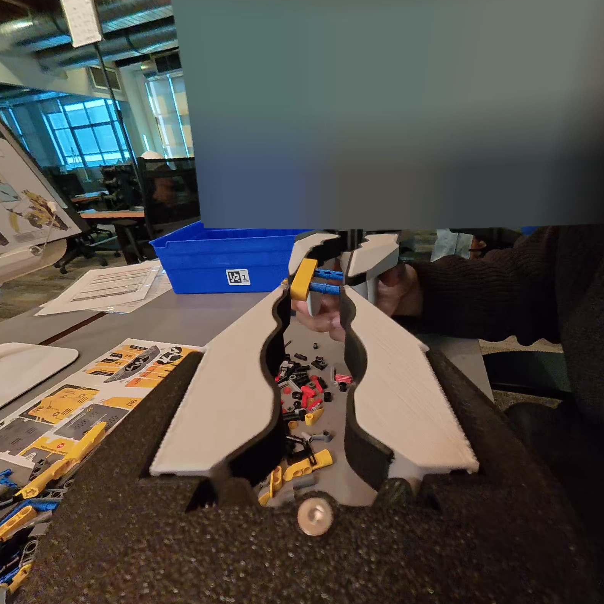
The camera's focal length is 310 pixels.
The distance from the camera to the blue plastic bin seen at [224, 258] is fifty-five centimetres.
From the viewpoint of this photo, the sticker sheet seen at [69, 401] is thirty-four centimetres away.
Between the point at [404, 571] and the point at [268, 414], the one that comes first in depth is the point at [404, 571].
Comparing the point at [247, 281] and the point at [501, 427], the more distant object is the point at [247, 281].
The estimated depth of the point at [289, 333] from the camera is forty-three centimetres.
